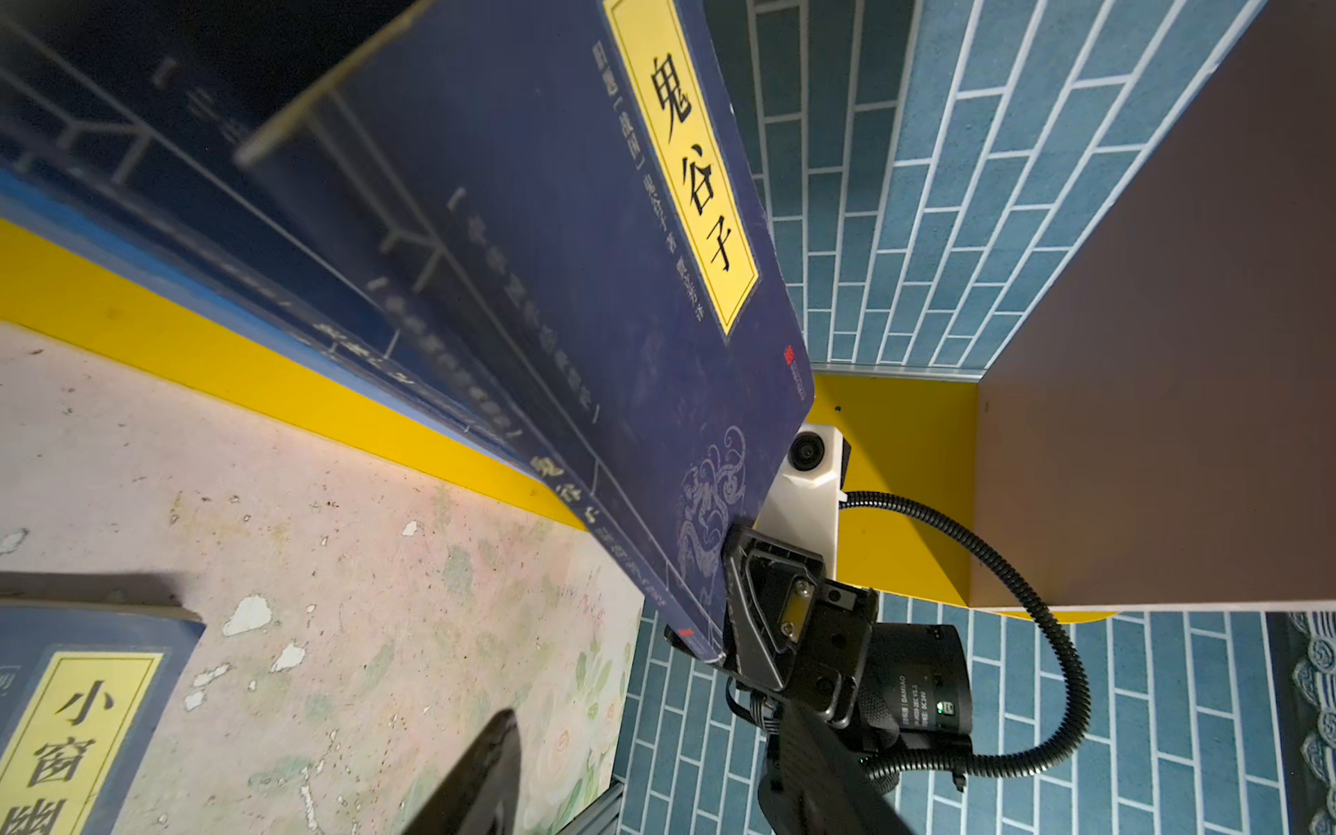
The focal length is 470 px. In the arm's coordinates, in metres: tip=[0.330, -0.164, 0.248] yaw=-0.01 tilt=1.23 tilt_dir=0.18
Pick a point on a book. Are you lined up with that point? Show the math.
Book: at (508, 166)
Going straight down, the gripper lands at: (31, 544)
Error right in the image ~ 0.004 m
Error up in the image ~ 0.097 m
Image right, in the arm's axes = (cos(yaw), sin(yaw)) = (cos(-0.01), sin(-0.01)) = (1.000, -0.010)
Image up, in the arm's axes = (-sin(yaw), cos(yaw)) = (0.010, 1.000)
Move = error right * image right + error up * image up = 0.004 * (1.000, -0.010) + 0.097 * (0.010, 1.000) = (0.005, 0.097) m
Goal = tip + move = (0.330, -0.164) + (0.005, 0.097) = (0.335, -0.067) m
Length of the move = sqrt(0.005**2 + 0.097**2) = 0.097 m
Lined up (within 0.02 m)? 0.097 >= 0.02, so no
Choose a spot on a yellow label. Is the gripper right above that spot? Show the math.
Yellow label: at (647, 27)
Going straight down, the gripper lands at: (31, 544)
Error right in the image ~ 0.052 m
Error up in the image ~ 0.135 m
Image right, in the arm's axes = (cos(yaw), sin(yaw)) = (cos(-0.01), sin(-0.01)) = (1.000, -0.010)
Image up, in the arm's axes = (-sin(yaw), cos(yaw)) = (0.010, 1.000)
Move = error right * image right + error up * image up = 0.052 * (1.000, -0.010) + 0.135 * (0.010, 1.000) = (0.053, 0.134) m
Goal = tip + move = (0.330, -0.164) + (0.053, 0.134) = (0.383, -0.030) m
Length of the move = sqrt(0.053**2 + 0.134**2) = 0.144 m
Lined up (within 0.02 m)? 0.144 >= 0.02, so no
